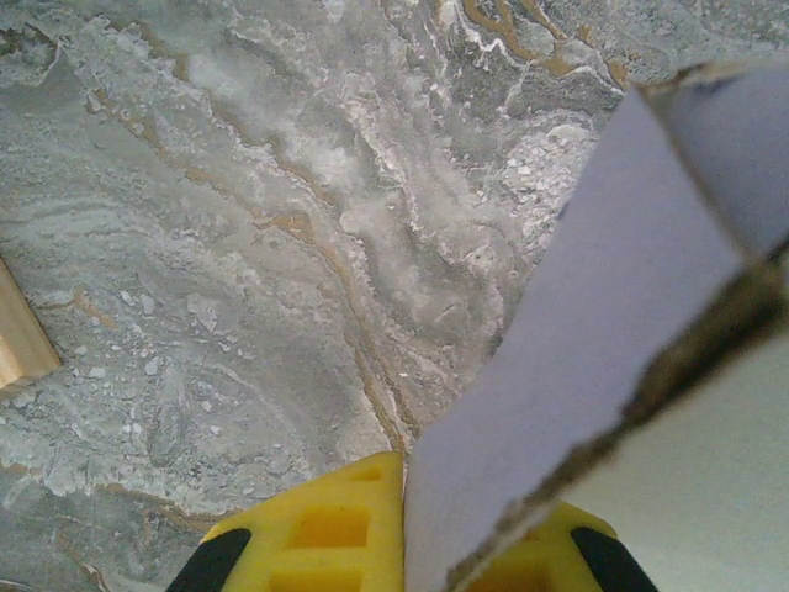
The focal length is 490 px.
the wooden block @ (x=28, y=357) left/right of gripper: left
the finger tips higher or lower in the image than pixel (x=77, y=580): higher
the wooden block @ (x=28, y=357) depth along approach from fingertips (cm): 3.4
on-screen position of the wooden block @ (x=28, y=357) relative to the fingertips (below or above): above
